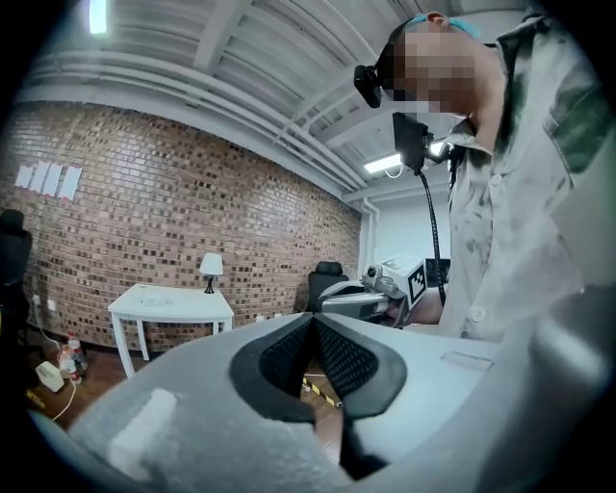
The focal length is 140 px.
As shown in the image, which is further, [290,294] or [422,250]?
[422,250]

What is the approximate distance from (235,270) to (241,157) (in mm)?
1242

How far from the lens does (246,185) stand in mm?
1467

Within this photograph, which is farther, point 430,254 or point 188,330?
point 430,254

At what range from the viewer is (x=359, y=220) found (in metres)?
3.150

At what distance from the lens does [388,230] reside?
254.6cm

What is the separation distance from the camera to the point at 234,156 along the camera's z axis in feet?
4.412

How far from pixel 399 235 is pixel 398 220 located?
29.6 cm

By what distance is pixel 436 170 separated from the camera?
64.07 inches

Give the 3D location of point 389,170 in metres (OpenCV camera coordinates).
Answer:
(1.466, -1.351, 2.286)

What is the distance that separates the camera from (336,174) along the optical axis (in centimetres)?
226.1

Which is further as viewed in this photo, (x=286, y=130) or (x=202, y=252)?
(x=286, y=130)

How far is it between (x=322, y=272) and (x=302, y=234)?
1.947 ft

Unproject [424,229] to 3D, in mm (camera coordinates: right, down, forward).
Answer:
(2003, -263, 2115)

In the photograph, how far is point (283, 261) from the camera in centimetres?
180.2

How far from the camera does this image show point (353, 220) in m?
2.959

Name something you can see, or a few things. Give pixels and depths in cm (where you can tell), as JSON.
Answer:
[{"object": "lamp", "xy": [210, 265], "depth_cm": 110.5}, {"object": "table", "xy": [171, 303]}]

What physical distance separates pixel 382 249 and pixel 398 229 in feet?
1.587
